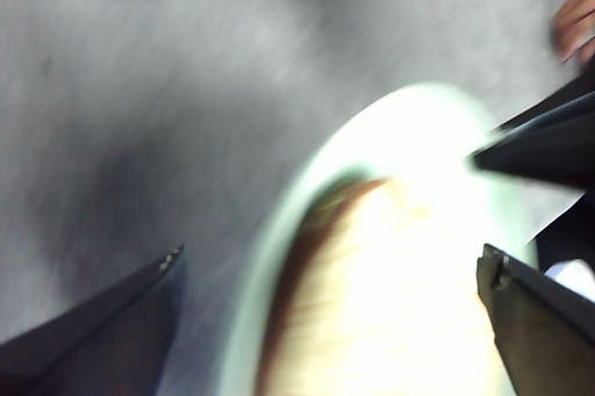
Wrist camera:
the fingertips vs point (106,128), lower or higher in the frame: Lower.
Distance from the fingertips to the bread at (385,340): 4.1 cm.
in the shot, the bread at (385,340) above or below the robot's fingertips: Below.
